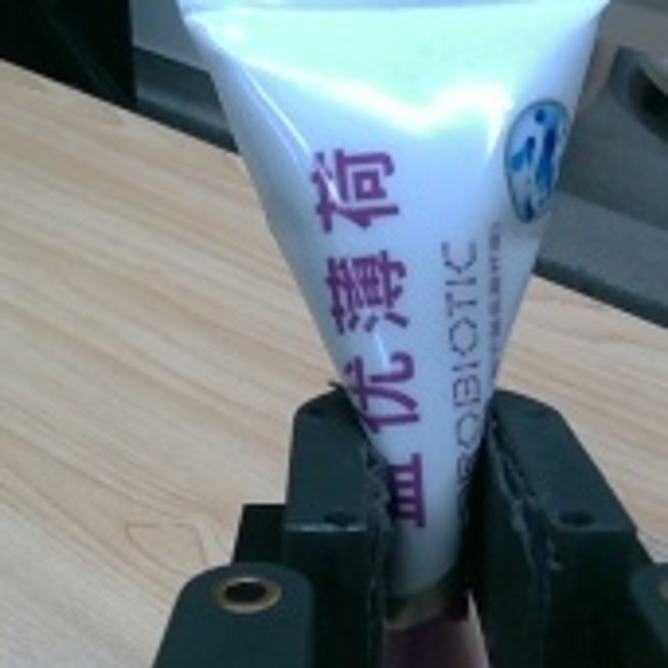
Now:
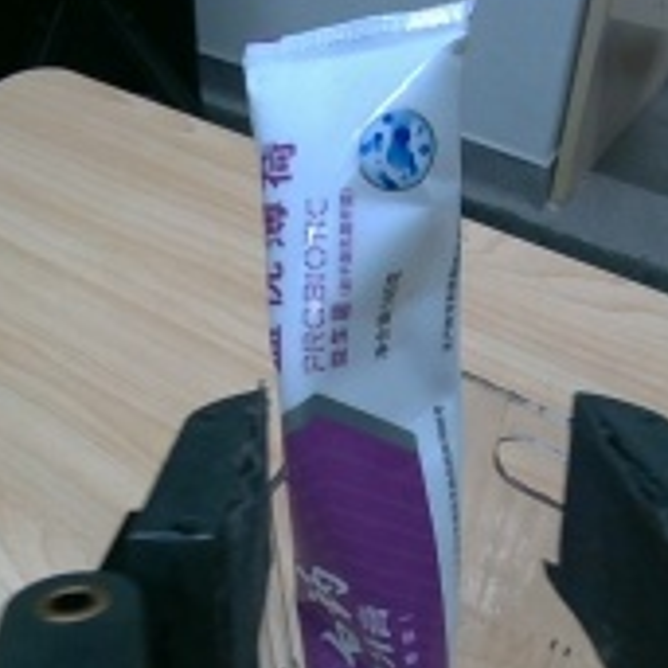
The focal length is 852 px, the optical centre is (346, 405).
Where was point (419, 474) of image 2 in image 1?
moved
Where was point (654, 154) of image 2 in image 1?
[589, 164]
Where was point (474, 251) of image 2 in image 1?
hidden
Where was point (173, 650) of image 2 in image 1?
on the gripper
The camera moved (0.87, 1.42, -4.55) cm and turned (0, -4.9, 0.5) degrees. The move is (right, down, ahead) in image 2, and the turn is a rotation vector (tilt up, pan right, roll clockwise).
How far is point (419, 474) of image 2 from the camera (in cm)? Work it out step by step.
In image 1: it moved, so can't triangulate
Estimated depth ≈ 9.3 cm
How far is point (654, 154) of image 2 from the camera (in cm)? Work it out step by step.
In image 1: (589, 164)
Lens distortion: small
Corrected for the turn = (589, 164) rotated by (0, 4.9, -0.5) degrees = (668, 155)
Disparity in x = 668 - 654 = 14 px
Pixels from centre = 668 - 346 = 322 px
Depth = (focal length × move right - pixels from centre × move ahead) / disparity = (852 × 0.87 - 322 × (-4.55)) / 14 = (741.24 - (-1465.1)) / 14 = 2206.34 / 14 = 157.6 cm
